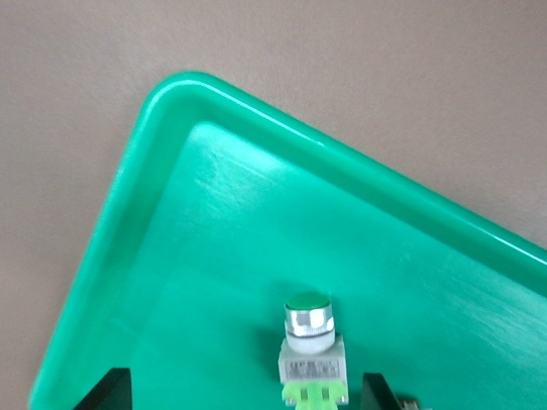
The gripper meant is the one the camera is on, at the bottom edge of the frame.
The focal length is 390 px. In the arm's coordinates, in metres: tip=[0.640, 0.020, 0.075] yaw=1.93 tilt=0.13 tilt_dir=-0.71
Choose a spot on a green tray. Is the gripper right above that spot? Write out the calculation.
Green tray: pixel (238, 209)
Where the gripper would land: (270, 325)
Gap right in the picture ≈ -0.017 m
Gap up in the picture ≈ 0.074 m
Picture right, in the arm's axes = (cos(yaw), sin(yaw)) = (cos(1.93), sin(1.93)) = (-0.352, 0.936)
Picture up, in the arm's axes = (-sin(yaw), cos(yaw)) = (-0.936, -0.352)
Move = gap right × picture right + gap up × picture up = -0.017 × (-0.352, 0.936) + 0.074 × (-0.936, -0.352) = (-0.063, -0.042) m
New position = tip + move = (0.640, 0.020) + (-0.063, -0.042) = (0.577, -0.022) m
Length of the move = √((-0.063)² + (-0.042)²) = 0.076 m
Lined up (within 0.02 m)? 0.076 ≥ 0.02, so no
